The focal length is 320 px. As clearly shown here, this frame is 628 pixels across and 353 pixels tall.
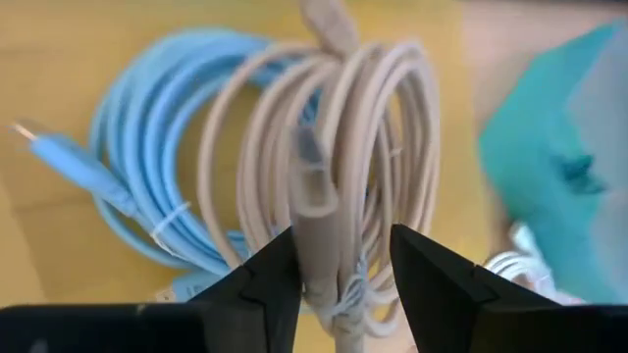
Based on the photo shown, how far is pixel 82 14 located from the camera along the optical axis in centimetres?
14.9

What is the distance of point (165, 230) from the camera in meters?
0.149

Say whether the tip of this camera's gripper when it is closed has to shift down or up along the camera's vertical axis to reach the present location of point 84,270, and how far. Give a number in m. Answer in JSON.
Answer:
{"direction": "down", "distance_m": 0.026}

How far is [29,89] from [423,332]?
18.6 cm

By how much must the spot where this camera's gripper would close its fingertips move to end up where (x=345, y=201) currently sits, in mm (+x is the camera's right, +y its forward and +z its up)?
(-1, -11, 12)

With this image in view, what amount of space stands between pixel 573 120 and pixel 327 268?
0.436 meters

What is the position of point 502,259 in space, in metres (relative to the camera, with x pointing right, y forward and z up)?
(0.185, 0.313, -0.079)

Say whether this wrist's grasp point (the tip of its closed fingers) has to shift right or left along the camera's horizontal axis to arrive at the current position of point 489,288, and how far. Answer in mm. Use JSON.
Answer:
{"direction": "right", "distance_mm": 25}

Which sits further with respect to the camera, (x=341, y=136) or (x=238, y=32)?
(x=238, y=32)

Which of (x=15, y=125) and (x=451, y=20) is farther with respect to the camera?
(x=451, y=20)

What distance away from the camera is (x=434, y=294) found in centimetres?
7.5

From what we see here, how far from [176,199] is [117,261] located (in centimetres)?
4.9

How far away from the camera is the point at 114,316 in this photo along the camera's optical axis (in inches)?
1.41

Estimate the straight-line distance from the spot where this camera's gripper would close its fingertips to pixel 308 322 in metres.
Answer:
0.135

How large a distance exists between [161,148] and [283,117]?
64 millimetres

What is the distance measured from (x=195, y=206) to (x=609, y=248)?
533 millimetres

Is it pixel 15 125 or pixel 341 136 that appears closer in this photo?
pixel 341 136

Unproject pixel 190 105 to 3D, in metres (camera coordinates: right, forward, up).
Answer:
(-0.062, 0.156, 0.036)

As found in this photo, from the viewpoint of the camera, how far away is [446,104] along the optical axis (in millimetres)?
274

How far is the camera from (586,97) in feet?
1.267

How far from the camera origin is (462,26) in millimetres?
278

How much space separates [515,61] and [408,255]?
0.322 m

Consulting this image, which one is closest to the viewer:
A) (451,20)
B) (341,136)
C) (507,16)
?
(341,136)

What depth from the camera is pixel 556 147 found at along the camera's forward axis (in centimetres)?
36.5

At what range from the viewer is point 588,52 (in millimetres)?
321

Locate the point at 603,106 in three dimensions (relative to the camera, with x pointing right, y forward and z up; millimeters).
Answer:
(372, 407, 95)

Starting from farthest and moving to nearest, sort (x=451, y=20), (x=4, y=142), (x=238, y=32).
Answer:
(x=451, y=20) → (x=238, y=32) → (x=4, y=142)
